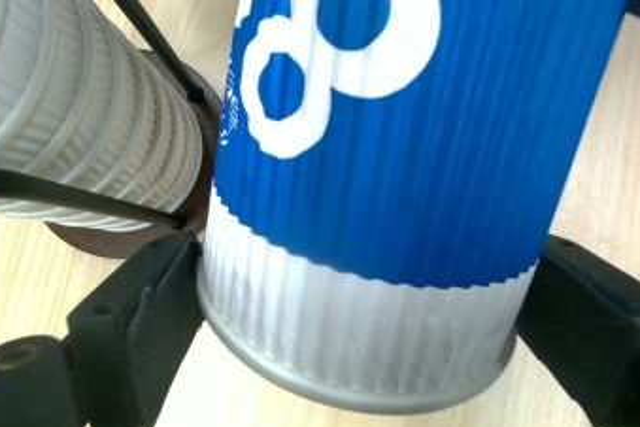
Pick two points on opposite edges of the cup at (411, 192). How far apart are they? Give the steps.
Real size ~ 5.3 cm
Endpoints: (218, 164), (554, 213)
Size in pixels = sqrt((554 - 218)**2 + (213 - 164)**2) = 340 px
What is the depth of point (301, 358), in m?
0.061
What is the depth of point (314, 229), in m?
0.056
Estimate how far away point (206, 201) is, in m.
0.203
